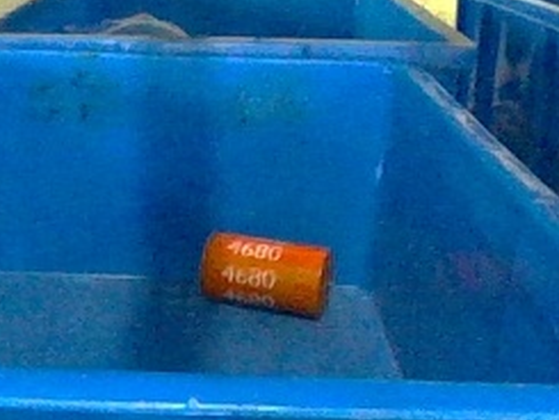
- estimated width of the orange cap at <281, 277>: 4.3 centimeters
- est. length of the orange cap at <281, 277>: 8.1 centimeters
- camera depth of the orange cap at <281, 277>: 57.3 centimeters
